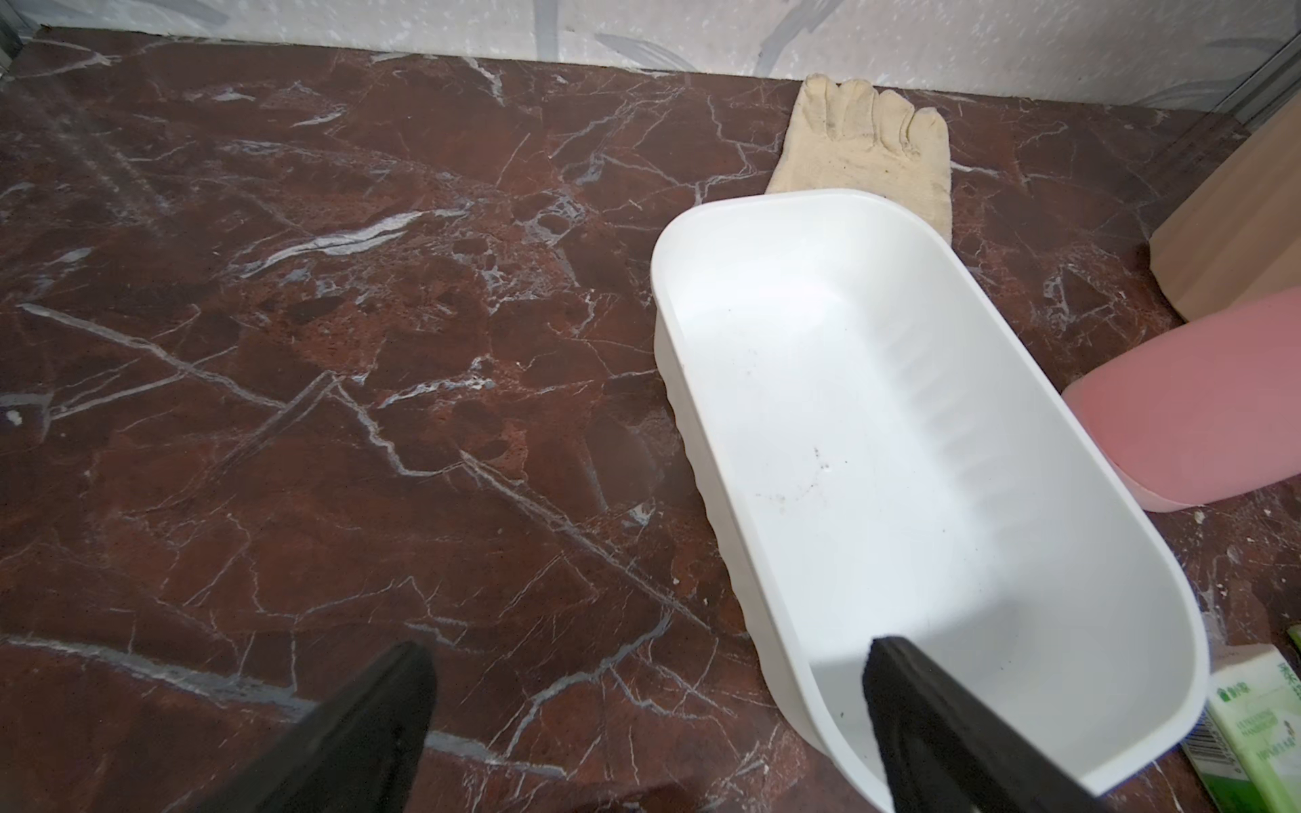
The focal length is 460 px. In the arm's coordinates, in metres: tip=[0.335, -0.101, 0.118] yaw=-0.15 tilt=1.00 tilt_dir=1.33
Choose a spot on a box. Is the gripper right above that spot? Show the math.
Box: at (879, 421)
Going straight down, the gripper lands at: (611, 674)
Error right in the picture: about 0.146 m
Error up in the picture: about 0.116 m
Picture right, in the arm's axes = (cos(yaw), sin(yaw)) = (cos(-0.15), sin(-0.15)) = (0.989, -0.149)
Picture up, in the arm's axes = (-sin(yaw), cos(yaw)) = (0.149, 0.989)
Move = error right * picture right + error up * picture up = 0.146 * (0.989, -0.149) + 0.116 * (0.149, 0.989) = (0.162, 0.093) m
Target = tip + move = (0.335, -0.101) + (0.162, 0.093) = (0.497, -0.008) m
Distance to move = sqrt(0.162^2 + 0.093^2) = 0.187 m
Lined up (within 0.02 m)? 0.187 >= 0.02, so no
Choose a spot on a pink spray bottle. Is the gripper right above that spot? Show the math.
Pink spray bottle: at (1184, 408)
Going straight down, the gripper lands at: (611, 674)
Error right in the picture: about 0.274 m
Error up in the picture: about 0.106 m
Picture right, in the arm's axes = (cos(yaw), sin(yaw)) = (cos(-0.15), sin(-0.15)) = (0.989, -0.149)
Picture up, in the arm's axes = (-sin(yaw), cos(yaw)) = (0.149, 0.989)
Move = error right * picture right + error up * picture up = 0.274 * (0.989, -0.149) + 0.106 * (0.149, 0.989) = (0.287, 0.064) m
Target = tip + move = (0.335, -0.101) + (0.287, 0.064) = (0.622, -0.037) m
Distance to move = sqrt(0.287^2 + 0.064^2) = 0.294 m
Lined up (within 0.02 m)? 0.294 >= 0.02, so no
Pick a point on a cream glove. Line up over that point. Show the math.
Cream glove: at (865, 140)
Going straight down, the gripper lands at: (611, 674)
Error right in the picture: about 0.194 m
Error up in the picture: about 0.358 m
Picture right, in the arm's axes = (cos(yaw), sin(yaw)) = (cos(-0.15), sin(-0.15)) = (0.989, -0.149)
Picture up, in the arm's axes = (-sin(yaw), cos(yaw)) = (0.149, 0.989)
Move = error right * picture right + error up * picture up = 0.194 * (0.989, -0.149) + 0.358 * (0.149, 0.989) = (0.245, 0.325) m
Target = tip + move = (0.335, -0.101) + (0.245, 0.325) = (0.580, 0.224) m
Distance to move = sqrt(0.245^2 + 0.325^2) = 0.407 m
Lined up already (within 0.02 m)? 0.407 >= 0.02, so no
